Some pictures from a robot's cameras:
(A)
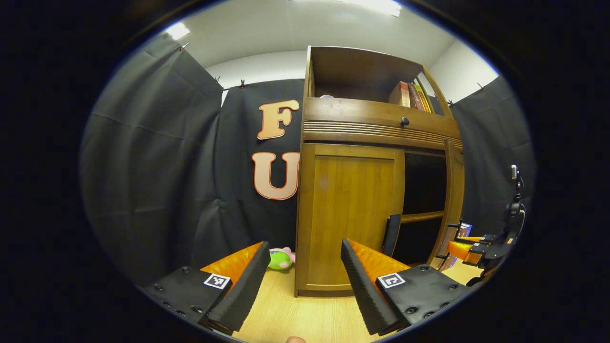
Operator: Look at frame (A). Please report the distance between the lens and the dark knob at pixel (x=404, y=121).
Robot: 32.6 cm
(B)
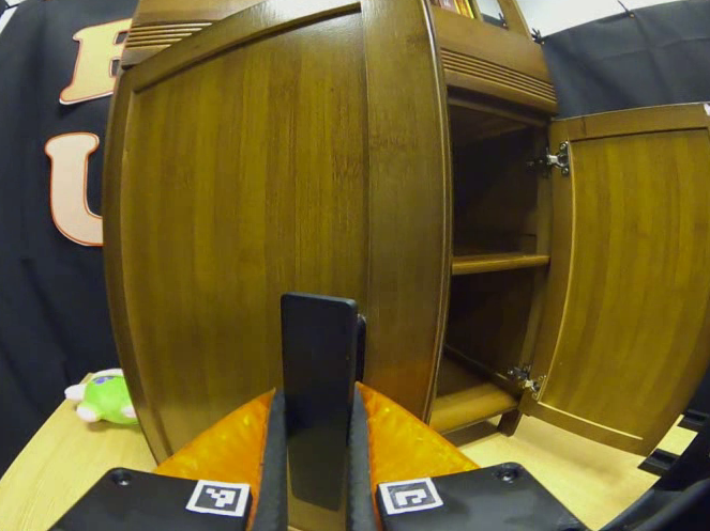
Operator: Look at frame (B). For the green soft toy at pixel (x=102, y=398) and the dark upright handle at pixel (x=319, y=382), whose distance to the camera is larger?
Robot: the green soft toy
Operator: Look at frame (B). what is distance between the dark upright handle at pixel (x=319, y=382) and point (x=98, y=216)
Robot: 81.2 cm
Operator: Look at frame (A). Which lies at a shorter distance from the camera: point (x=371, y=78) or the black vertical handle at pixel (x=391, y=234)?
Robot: the black vertical handle at pixel (x=391, y=234)
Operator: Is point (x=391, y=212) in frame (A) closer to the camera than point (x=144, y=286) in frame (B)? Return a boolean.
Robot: false
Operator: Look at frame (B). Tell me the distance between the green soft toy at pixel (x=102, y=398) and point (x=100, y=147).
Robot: 64.7 cm
